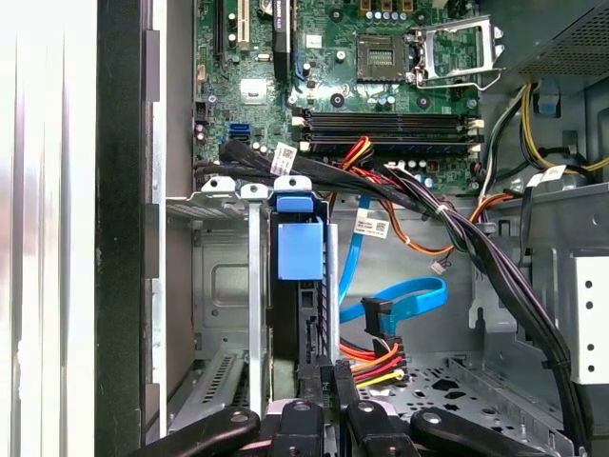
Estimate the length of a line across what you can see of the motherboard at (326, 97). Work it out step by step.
Actual size ≈ 24.2 cm
Edge pixels: (195, 97), (477, 97)
Size in the image = 477 − 195 = 282 px
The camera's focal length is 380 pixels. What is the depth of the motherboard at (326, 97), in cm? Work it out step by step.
Depth = focal length × actual size ÷ size in the image = 380 × 24.2 ÷ 282 = 32.6 cm
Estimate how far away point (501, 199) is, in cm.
29.6
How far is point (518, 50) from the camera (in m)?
0.286
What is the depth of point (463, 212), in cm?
32.4
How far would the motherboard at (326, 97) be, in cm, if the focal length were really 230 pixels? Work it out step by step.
Depth = focal length × actual size ÷ size in the image = 230 × 24.2 ÷ 282 = 19.7 cm
